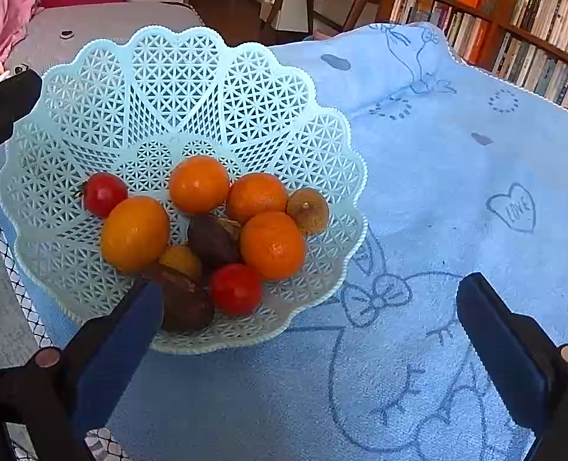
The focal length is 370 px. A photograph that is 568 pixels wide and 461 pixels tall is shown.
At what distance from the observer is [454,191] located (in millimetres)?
313

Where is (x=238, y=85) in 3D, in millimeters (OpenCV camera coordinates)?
(-35, -107, 258)

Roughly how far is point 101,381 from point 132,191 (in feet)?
0.573

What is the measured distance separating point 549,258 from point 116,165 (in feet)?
1.186

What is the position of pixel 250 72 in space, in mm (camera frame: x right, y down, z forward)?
(-26, -115, 253)

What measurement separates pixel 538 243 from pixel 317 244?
0.727 ft

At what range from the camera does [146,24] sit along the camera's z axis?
1560 millimetres

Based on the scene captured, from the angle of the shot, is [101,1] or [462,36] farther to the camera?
[101,1]

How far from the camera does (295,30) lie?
112.75 inches

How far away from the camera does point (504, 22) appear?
3.763ft

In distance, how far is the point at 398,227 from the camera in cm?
27.2

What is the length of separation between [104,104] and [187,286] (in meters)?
0.147

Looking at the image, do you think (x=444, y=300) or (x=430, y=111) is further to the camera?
(x=430, y=111)

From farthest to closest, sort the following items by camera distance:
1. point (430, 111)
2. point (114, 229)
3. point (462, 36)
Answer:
1. point (462, 36)
2. point (430, 111)
3. point (114, 229)

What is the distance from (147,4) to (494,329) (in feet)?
8.190

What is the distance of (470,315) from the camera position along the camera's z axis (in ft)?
0.317

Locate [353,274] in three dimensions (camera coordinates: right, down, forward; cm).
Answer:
(4.4, 2.9, 23.1)

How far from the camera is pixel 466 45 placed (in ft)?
4.550

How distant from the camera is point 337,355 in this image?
0.191 meters

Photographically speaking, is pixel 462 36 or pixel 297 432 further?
pixel 462 36

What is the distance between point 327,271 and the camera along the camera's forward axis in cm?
19.9

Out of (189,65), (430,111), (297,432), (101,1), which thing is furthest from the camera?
(101,1)

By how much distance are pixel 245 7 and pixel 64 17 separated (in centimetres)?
271.0
